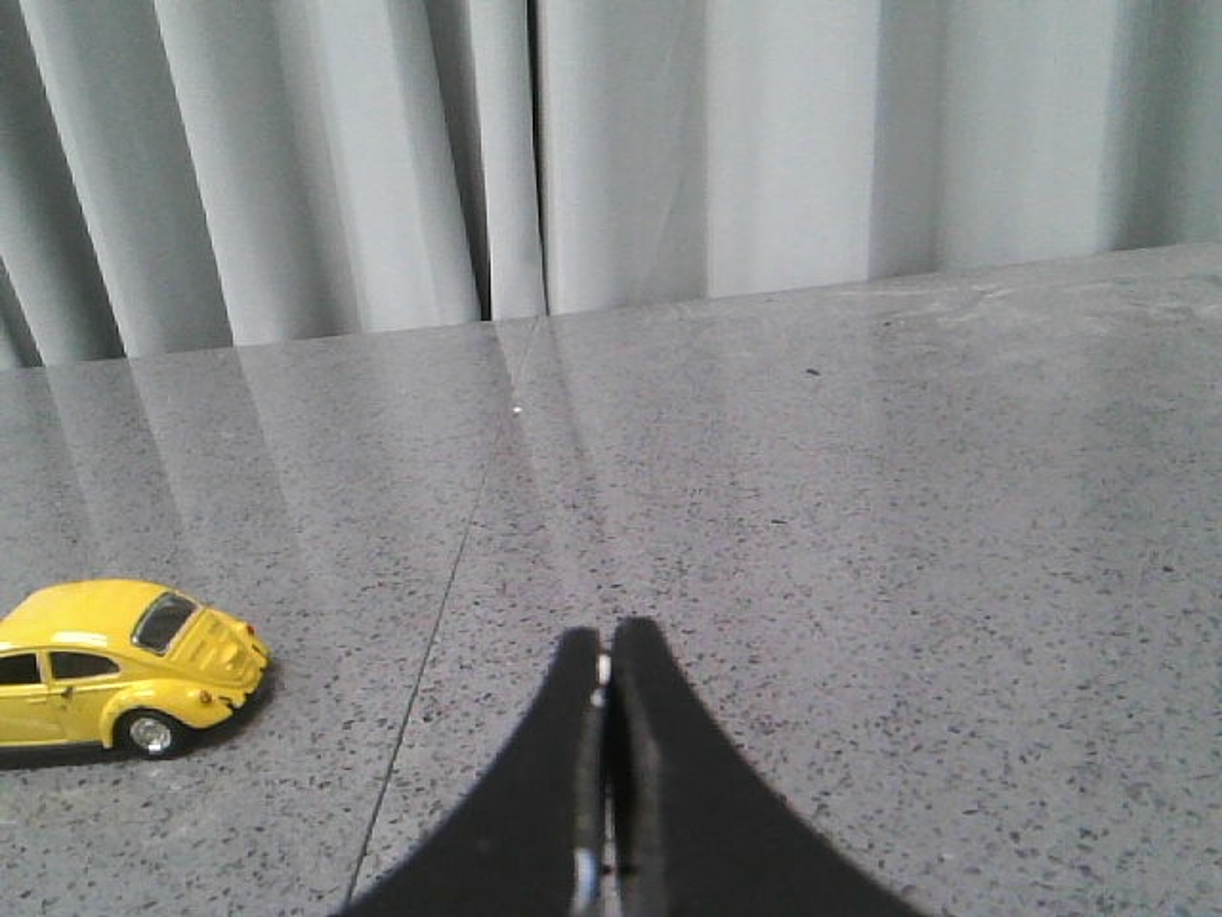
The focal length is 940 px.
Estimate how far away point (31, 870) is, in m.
0.235
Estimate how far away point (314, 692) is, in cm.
29.1
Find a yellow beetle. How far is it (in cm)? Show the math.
Position in the image: (128, 663)
Opposite edges: (127, 745), (139, 581)
Apparent size = sqrt((139 - 127)**2 + (745 - 581)**2) = 164 px
Actual size ~ 4.7 cm
Depth = focal length * actual size / apparent size = 940 * 4.7 / 164 = 26.9 cm
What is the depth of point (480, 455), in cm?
45.6
